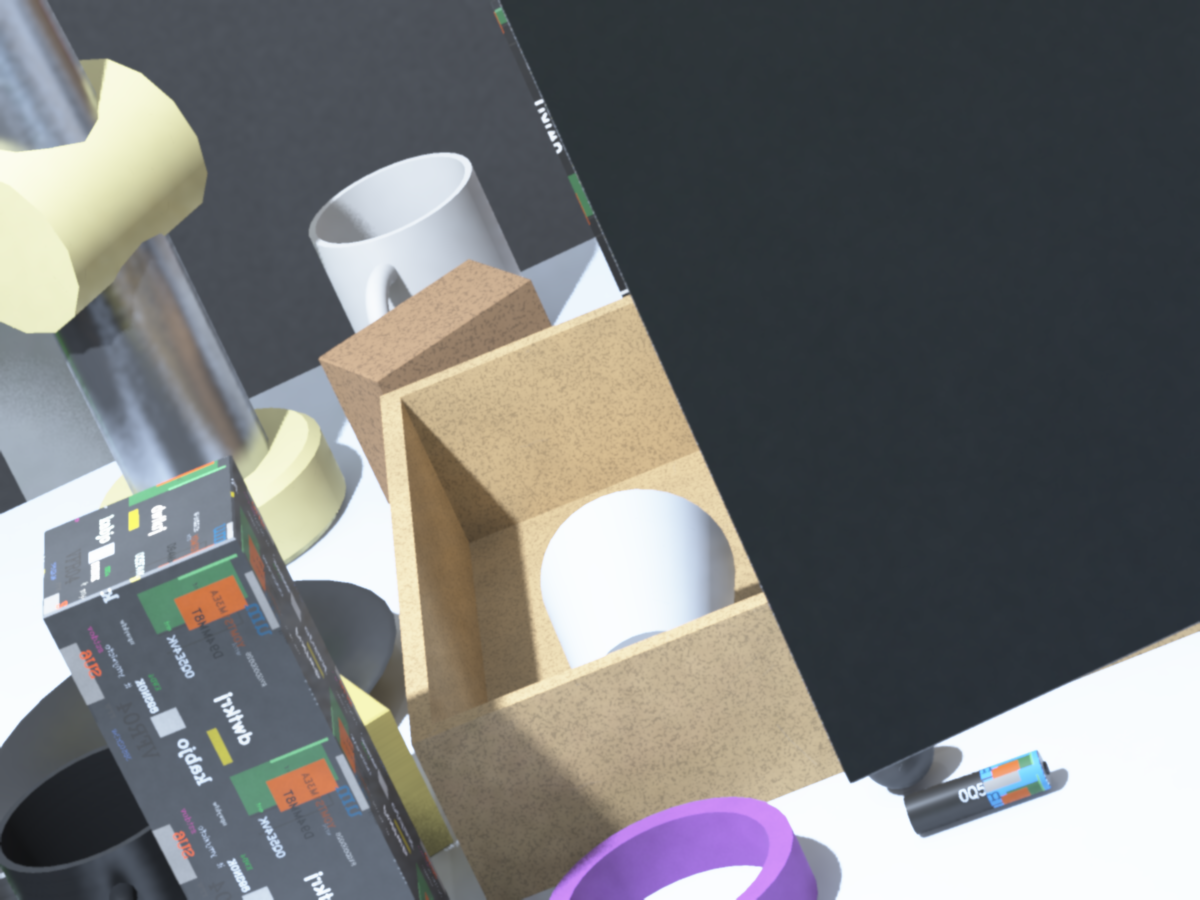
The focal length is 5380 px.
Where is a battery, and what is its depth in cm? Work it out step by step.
Pixel: (977, 792)
Edge pixels: (907, 816), (1048, 767)
Span in pixels = √((1048 - 907)² + (816 - 767)²) = 149 px
Actual span ≈ 5.2 cm
Depth = focal length × actual span / span in pixels = 5380 × 5.2 / 149 = 187.8 cm
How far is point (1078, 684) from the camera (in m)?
1.922
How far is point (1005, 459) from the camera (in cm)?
159.3
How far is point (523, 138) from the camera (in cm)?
443.9
